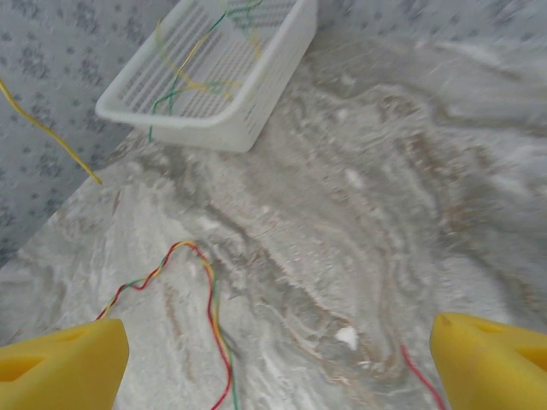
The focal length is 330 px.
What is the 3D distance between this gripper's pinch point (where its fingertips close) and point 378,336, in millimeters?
241

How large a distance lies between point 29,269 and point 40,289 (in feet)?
0.191

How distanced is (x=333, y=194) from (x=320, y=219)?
0.036 metres

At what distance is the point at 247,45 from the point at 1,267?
2.006 ft

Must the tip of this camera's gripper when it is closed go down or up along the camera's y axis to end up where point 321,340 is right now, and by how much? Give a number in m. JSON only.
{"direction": "down", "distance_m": 0.092}

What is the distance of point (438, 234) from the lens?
1.077 ft

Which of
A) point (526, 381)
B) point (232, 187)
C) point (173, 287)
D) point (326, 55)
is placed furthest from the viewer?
point (326, 55)

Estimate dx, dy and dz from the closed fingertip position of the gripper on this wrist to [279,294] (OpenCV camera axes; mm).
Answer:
(4, 59, 261)

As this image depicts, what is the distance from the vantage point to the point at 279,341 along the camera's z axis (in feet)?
1.075

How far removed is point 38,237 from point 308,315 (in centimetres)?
48.3

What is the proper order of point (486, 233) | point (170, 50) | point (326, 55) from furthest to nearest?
point (170, 50) → point (326, 55) → point (486, 233)

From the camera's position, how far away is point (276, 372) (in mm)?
313

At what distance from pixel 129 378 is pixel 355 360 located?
246 millimetres

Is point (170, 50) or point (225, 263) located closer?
point (225, 263)

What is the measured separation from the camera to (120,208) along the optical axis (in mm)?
516

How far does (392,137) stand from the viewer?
1.339 ft

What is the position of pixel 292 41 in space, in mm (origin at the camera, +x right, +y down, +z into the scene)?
(26, -235, 476)

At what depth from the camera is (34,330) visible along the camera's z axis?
0.448m

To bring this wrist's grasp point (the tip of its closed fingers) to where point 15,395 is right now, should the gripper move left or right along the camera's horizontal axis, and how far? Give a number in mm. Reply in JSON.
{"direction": "left", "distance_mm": 46}

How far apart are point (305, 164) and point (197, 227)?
0.538 feet

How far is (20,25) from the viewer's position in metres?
0.502

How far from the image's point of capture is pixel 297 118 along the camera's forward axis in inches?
19.12

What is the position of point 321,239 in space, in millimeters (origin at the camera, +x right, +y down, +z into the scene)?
(52, 38, 370)

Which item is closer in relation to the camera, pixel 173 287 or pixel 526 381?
pixel 526 381

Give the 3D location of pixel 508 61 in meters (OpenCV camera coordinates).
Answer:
(0.288, -0.178, 0.408)

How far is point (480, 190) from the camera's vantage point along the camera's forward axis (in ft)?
1.102
